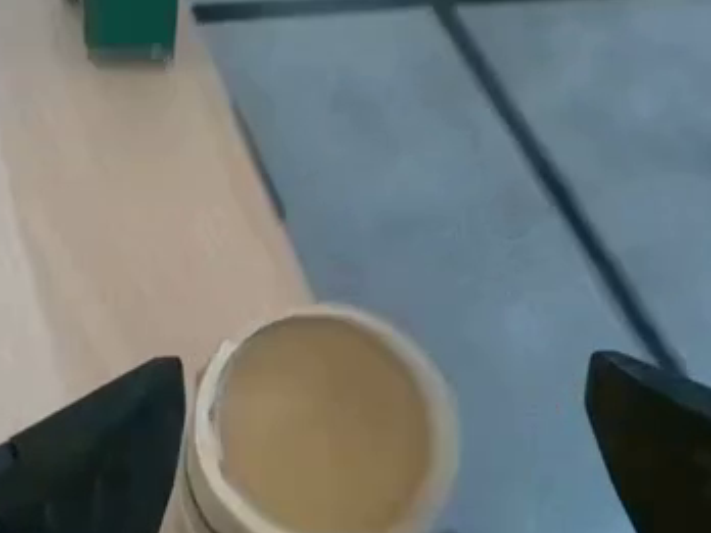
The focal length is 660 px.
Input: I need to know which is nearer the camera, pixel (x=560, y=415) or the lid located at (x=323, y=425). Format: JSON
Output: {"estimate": "lid located at (x=323, y=425)"}
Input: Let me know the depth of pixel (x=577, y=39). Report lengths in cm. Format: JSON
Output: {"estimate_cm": 204.5}
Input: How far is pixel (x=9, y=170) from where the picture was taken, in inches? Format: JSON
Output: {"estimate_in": 10.7}
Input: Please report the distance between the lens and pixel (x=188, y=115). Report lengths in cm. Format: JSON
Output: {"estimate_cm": 31.3}
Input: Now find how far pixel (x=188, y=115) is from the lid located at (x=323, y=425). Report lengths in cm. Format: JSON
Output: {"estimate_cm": 20.2}
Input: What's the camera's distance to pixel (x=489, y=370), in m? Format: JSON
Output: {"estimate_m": 1.393}
